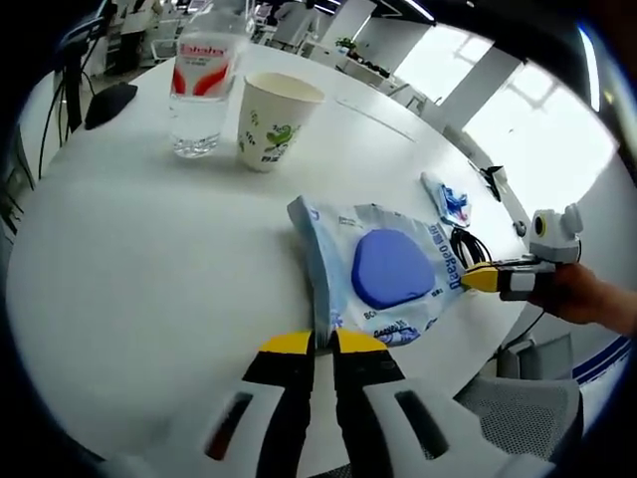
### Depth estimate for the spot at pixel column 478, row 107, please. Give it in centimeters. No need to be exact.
Around 194 centimeters.

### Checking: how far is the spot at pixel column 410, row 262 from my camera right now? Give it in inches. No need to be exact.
Maybe 8 inches.

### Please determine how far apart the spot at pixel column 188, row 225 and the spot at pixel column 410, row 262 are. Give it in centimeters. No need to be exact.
That's roughly 20 centimeters.

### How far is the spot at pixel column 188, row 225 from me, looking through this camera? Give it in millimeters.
About 129 millimeters.

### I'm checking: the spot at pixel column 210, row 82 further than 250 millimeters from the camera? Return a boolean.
false

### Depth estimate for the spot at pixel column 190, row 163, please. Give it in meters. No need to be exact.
Maybe 0.16 meters.

